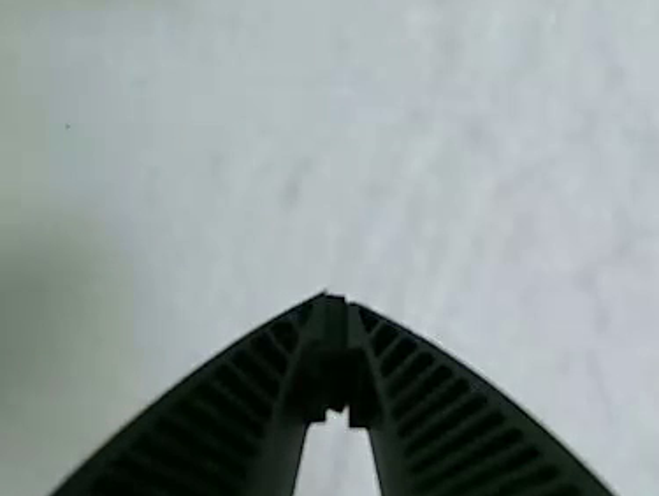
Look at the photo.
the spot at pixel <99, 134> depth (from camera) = 0.184 m.
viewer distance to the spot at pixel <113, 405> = 0.218 m.
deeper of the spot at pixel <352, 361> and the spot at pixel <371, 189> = The spot at pixel <371, 189>.
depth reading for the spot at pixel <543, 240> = 0.186 m.
